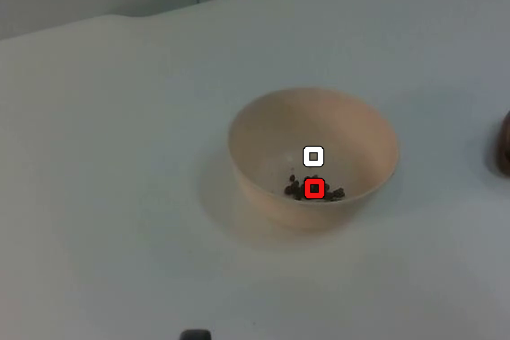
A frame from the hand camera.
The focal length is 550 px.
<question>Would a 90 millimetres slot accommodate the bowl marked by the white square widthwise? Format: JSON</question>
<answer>{"value": false}</answer>
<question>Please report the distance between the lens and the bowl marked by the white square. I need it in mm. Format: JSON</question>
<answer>{"value_mm": 544}</answer>
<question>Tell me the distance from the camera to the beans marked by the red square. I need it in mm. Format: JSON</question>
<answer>{"value_mm": 522}</answer>
